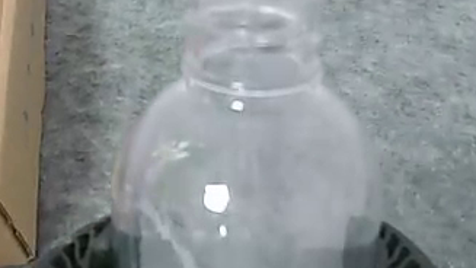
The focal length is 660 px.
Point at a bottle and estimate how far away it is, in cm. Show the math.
Position in the image: (246, 232)
Endpoints: (114, 212), (367, 212)
Span in the image = 367 − 114 = 253 px
Real span ≈ 4.6 cm
Depth = focal length × real span ÷ span in the image = 660 × 4.6 ÷ 253 = 12.0 cm
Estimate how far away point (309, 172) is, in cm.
11.6
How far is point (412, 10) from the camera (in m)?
0.289
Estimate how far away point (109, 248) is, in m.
0.121
